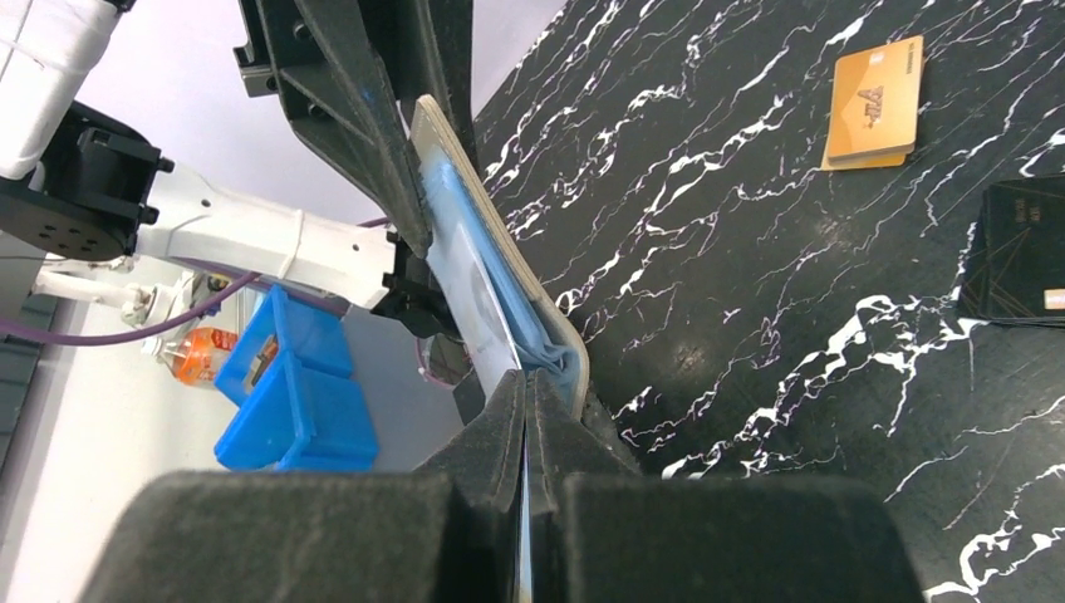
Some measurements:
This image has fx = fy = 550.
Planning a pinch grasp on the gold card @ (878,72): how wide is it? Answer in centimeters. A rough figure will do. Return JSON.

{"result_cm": 6}

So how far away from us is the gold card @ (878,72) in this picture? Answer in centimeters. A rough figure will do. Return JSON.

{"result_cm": 39}

